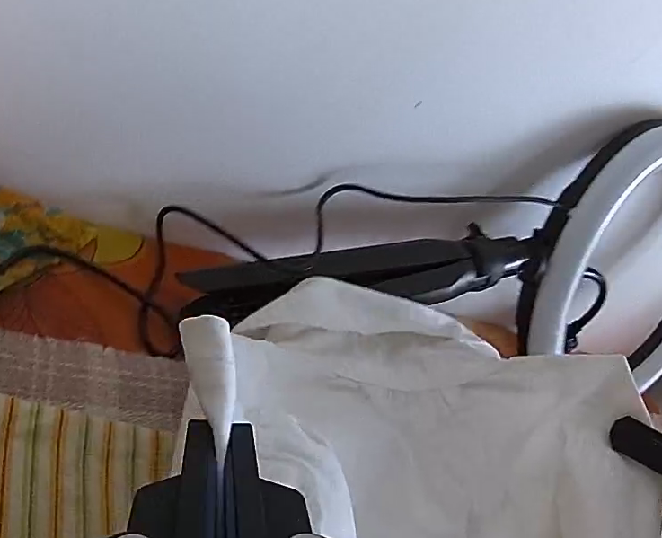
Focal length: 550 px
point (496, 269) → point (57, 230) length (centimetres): 24.0
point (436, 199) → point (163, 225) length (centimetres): 15.3
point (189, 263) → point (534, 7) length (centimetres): 22.2
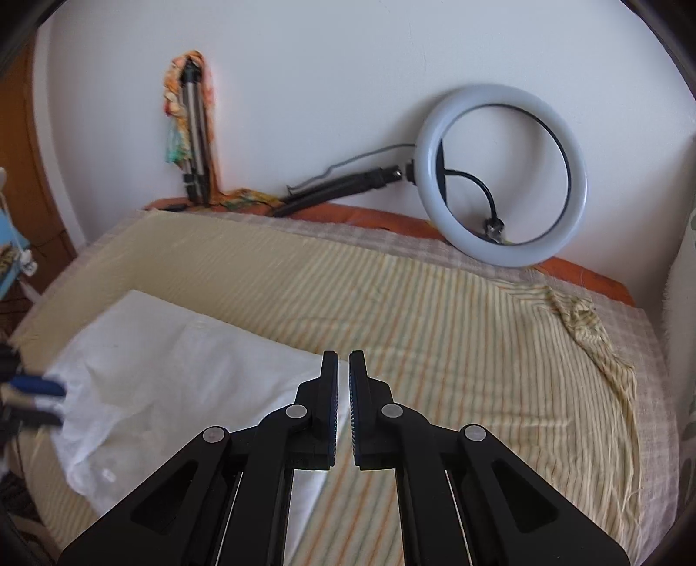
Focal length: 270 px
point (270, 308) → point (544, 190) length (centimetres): 41.1
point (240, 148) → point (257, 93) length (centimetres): 11.6
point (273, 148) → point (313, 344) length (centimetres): 36.3
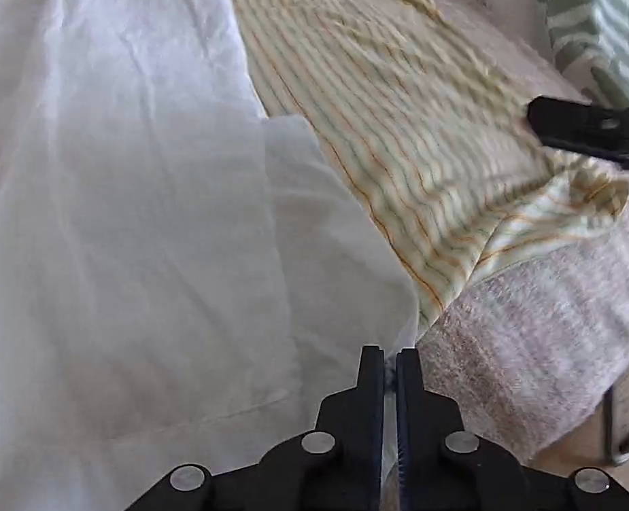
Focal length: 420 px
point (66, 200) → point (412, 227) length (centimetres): 13.9
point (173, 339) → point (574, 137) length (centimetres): 15.7
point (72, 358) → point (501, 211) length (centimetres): 19.7
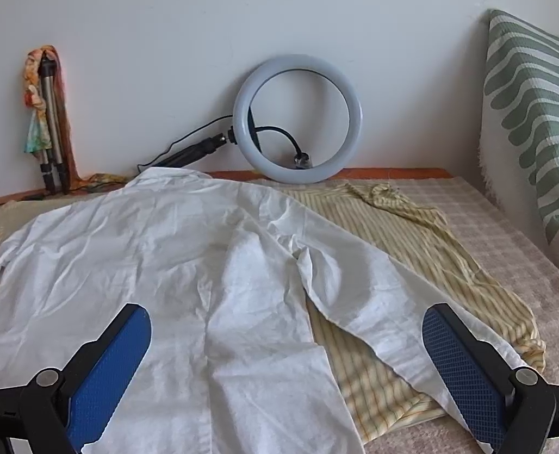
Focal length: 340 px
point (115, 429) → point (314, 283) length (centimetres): 26.1
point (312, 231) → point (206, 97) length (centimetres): 35.8
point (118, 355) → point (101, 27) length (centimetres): 69.0
